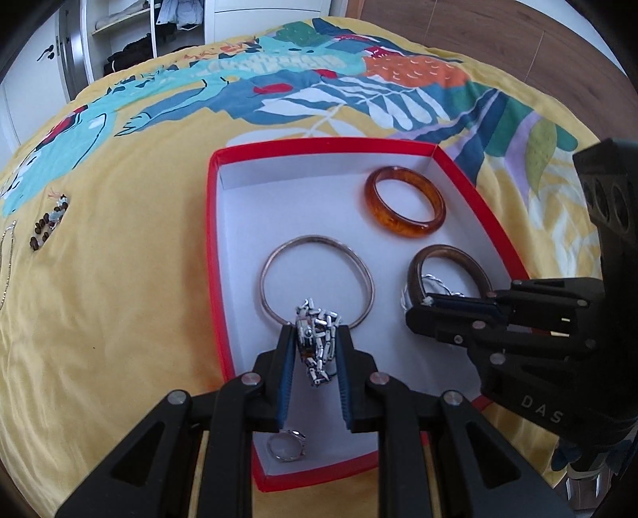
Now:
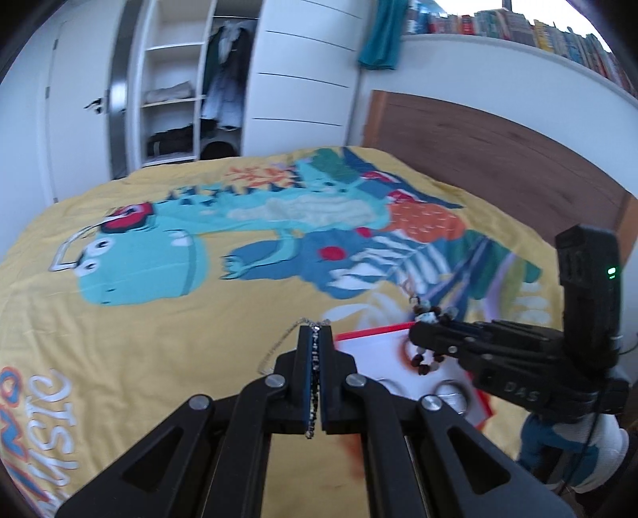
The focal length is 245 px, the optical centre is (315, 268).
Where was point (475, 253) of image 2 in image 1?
[485, 105]
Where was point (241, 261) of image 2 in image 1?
[147, 115]
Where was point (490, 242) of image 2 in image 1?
[505, 96]
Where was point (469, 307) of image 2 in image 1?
[483, 161]
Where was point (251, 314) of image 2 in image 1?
[130, 162]
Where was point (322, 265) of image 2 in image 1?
[253, 99]
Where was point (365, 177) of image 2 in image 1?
[338, 38]
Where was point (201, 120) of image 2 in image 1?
[157, 27]
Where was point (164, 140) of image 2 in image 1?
[119, 57]
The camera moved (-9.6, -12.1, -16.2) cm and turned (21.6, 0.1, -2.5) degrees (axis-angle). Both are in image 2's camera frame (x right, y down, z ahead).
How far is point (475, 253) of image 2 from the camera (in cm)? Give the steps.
Match in image 1: (485, 105)
Lens distortion: too large to triangulate
Depth ≈ 54.1 cm
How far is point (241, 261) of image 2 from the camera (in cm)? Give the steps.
Match in image 1: (147, 115)
Lens distortion: too large to triangulate
Depth ≈ 48.3 cm
